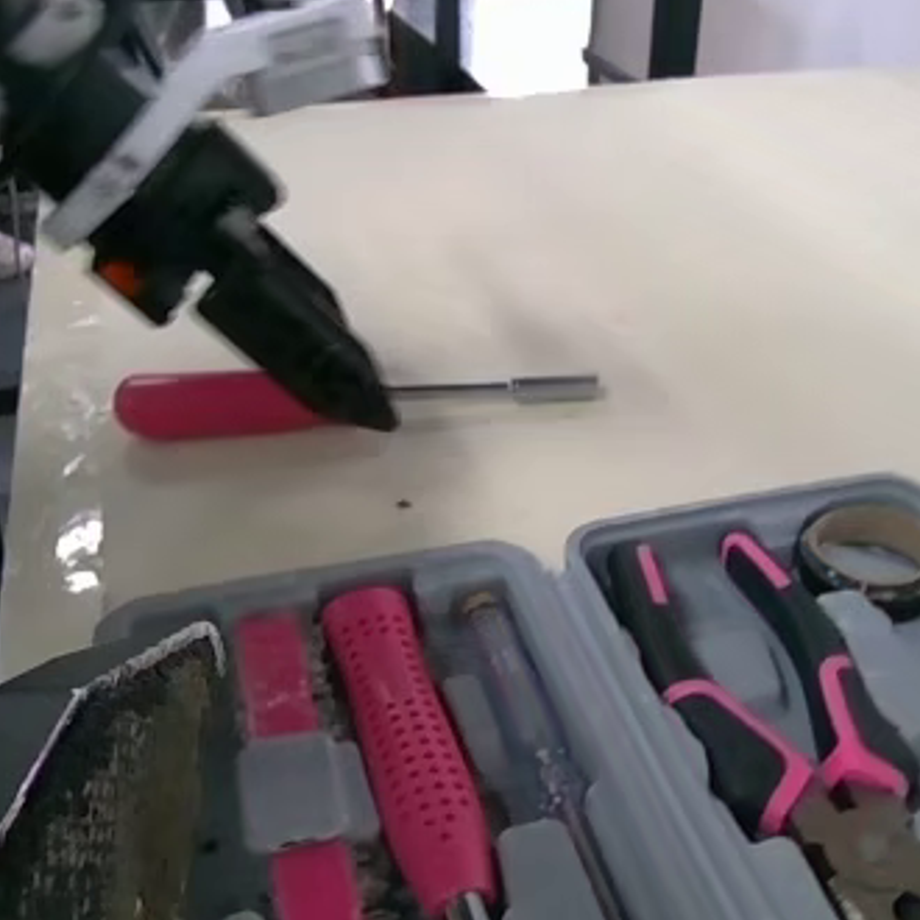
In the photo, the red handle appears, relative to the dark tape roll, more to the left.
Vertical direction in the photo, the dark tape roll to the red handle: down.
